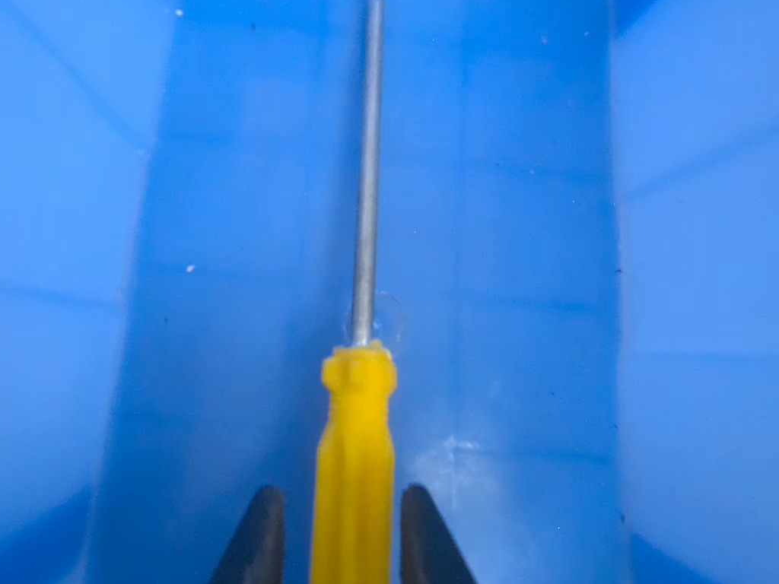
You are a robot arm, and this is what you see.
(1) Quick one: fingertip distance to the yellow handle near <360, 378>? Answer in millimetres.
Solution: 23 millimetres.
